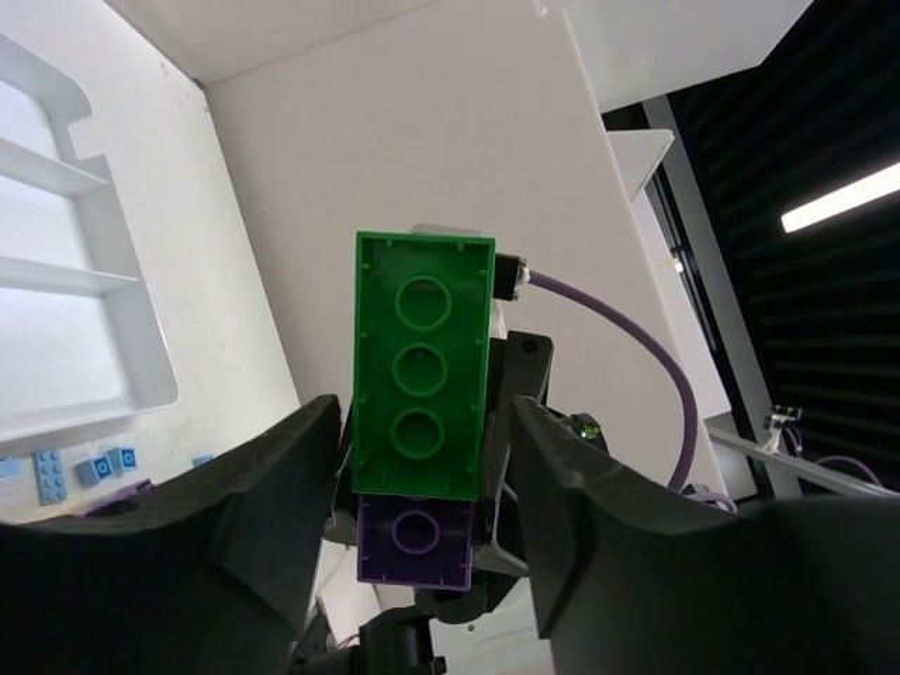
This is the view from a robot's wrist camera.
In this image, the depth of the green brick at (x=423, y=284) is roughly 5 inches.
In this image, the depth of the purple lego at (x=414, y=542) is roughly 6 inches.
The distance separating the green brick at (x=423, y=284) and the purple lego at (x=414, y=542) is roughly 3 inches.
